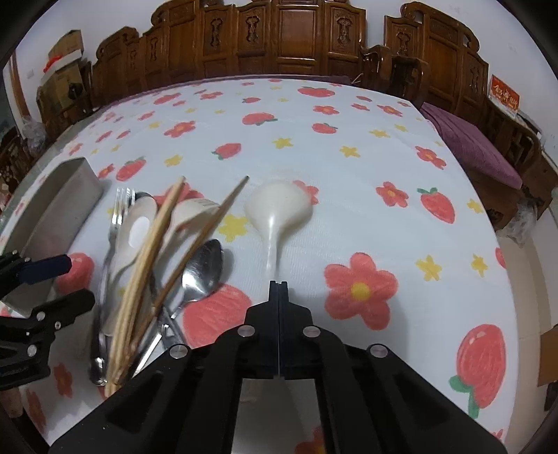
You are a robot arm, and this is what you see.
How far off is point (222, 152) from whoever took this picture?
Roughly 23.8 cm.
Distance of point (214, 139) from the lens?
That's 25.9 cm.
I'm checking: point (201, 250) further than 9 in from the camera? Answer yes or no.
No.
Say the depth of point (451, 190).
Point (451, 190) sits about 20.0 cm away.
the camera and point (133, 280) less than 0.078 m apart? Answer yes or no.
No.
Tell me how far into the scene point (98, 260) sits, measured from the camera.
Its depth is about 15.3 cm.
